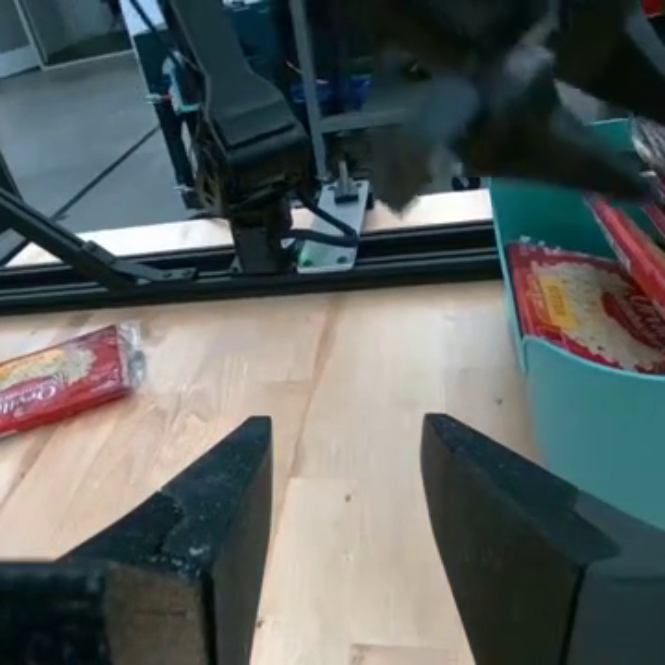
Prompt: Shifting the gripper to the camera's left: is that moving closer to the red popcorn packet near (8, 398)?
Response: Yes.

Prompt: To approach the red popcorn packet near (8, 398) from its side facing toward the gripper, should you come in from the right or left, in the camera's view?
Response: Right.

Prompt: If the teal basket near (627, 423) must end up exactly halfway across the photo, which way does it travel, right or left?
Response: Left.

